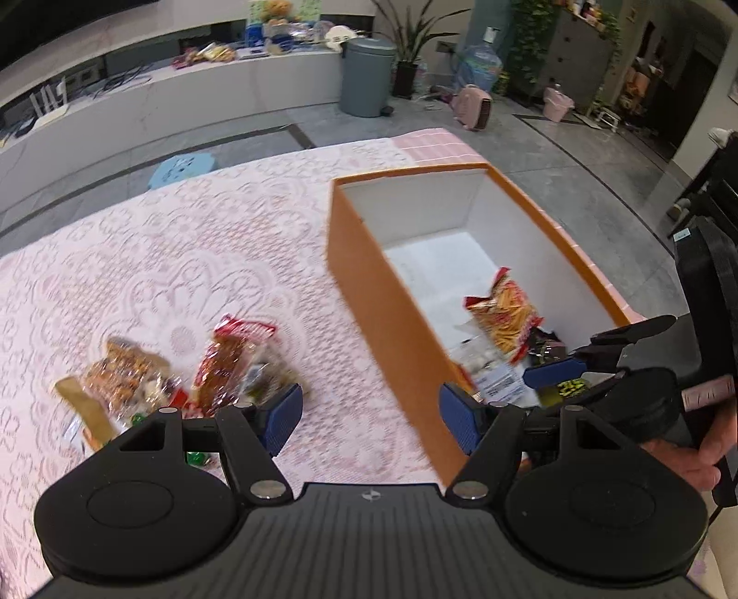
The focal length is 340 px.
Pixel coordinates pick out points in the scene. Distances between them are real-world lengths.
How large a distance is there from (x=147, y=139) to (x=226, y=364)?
4.973 ft

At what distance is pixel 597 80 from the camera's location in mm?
2135

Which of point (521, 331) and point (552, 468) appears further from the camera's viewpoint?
point (521, 331)

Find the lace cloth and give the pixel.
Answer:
(161, 257)

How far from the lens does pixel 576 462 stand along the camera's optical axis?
0.061m

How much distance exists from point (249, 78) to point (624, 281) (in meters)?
1.852

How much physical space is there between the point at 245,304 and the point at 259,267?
0.052m

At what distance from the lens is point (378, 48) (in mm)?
1210

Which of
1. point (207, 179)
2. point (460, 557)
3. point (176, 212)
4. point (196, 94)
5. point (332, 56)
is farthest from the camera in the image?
point (332, 56)

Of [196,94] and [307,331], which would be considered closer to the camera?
[307,331]

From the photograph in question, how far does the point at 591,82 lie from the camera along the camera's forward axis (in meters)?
2.134

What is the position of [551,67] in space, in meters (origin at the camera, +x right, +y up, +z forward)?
(1.372, 1.832, 1.863)

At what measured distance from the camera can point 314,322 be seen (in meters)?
0.344

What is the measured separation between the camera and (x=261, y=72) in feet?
4.079

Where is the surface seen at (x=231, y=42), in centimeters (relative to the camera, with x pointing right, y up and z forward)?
(-70.2, 134.9, 124.5)

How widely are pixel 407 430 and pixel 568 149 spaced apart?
2280 millimetres

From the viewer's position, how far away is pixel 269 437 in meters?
0.097

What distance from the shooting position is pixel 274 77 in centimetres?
129.8
